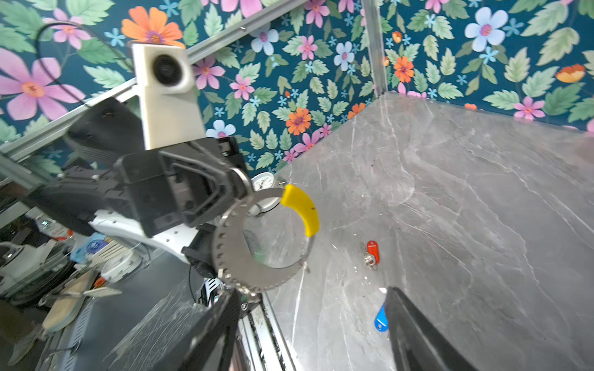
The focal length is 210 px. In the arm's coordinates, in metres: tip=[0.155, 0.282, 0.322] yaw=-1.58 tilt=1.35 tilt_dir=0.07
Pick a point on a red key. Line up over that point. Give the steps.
Red key: pixel (373, 250)
Spot straight below the gripper: below the picture
Gap right in the picture ≈ 0.023 m
Gap up in the picture ≈ 0.192 m
Picture right, in the arm's axes = (cos(yaw), sin(yaw)) = (cos(-1.58), sin(-1.58)) = (-0.009, -1.000)
Picture up, in the arm's axes = (-sin(yaw), cos(yaw)) = (1.000, -0.009)
Move = gap right · picture right + gap up · picture up = 0.023 · (-0.009, -1.000) + 0.192 · (1.000, -0.009) = (0.192, -0.025) m
Target = tip + move = (0.155, 0.282) + (0.192, -0.025) = (0.347, 0.257) m
Distance to move = √(0.192² + (-0.025)²) = 0.194 m
Lined up before moving (within 0.02 m)? 0.194 ≥ 0.02, so no
